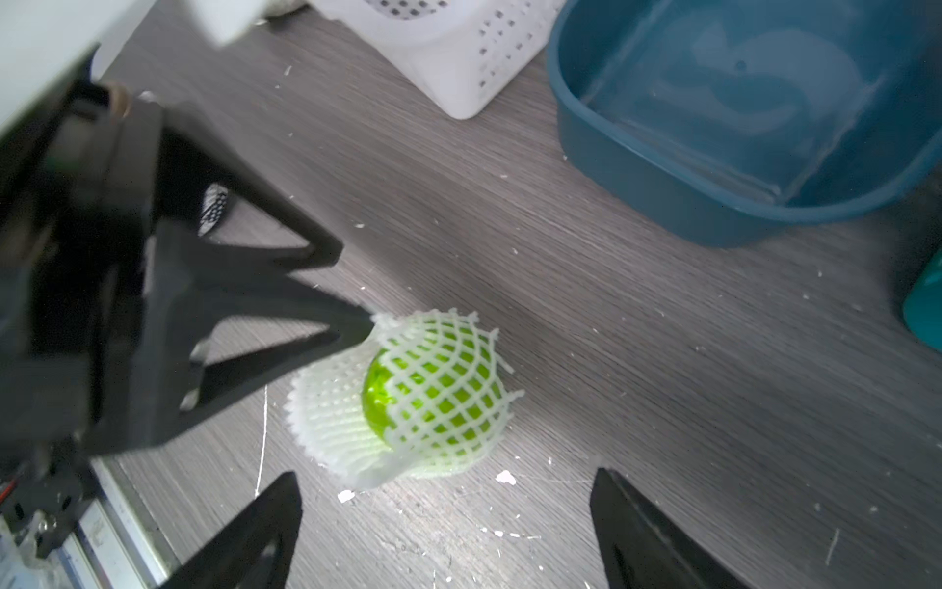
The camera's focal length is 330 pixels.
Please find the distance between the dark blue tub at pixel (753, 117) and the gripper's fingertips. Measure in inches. 10.0 in.
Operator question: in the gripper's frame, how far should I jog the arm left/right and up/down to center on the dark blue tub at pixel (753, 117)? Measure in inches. Right 7.0 in / up 3.5 in.
